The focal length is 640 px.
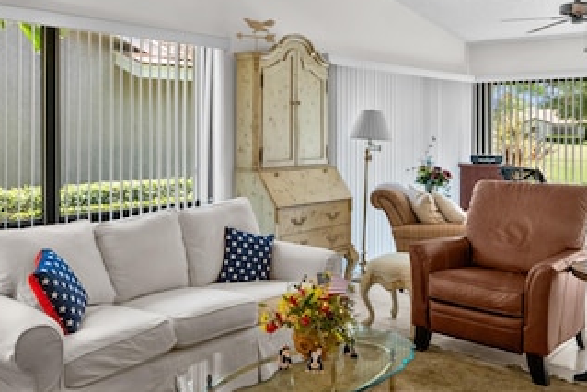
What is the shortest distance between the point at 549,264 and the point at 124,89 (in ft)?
9.42

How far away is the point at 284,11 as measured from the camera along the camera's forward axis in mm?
5351

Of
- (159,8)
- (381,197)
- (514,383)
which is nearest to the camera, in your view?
(514,383)

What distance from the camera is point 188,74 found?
4741mm

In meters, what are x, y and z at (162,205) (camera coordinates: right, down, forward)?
(-0.96, 0.06, 4.69)

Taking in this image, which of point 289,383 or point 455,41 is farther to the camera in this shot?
point 455,41

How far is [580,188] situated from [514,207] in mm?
410

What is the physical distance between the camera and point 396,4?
658 centimetres

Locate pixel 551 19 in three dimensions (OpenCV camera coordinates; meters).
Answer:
(2.61, -1.80, 6.48)

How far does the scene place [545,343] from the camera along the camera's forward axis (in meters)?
3.58

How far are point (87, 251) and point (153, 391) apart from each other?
2.73 ft

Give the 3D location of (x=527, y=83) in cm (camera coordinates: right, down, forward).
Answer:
(282, -137, 780)

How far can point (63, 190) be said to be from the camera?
13.3ft

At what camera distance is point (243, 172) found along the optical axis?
4929 mm

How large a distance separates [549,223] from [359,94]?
9.10ft

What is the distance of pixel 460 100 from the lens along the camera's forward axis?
7.98 meters

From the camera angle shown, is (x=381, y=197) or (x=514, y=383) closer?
(x=514, y=383)

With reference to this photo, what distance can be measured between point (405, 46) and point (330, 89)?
135 centimetres

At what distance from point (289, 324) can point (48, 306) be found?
3.62 feet

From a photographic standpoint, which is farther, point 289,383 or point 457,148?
point 457,148

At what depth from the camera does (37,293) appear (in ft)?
9.53

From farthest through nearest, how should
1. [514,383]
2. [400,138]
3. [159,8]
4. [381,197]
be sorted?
[400,138] > [381,197] > [159,8] > [514,383]

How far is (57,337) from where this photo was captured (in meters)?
2.65
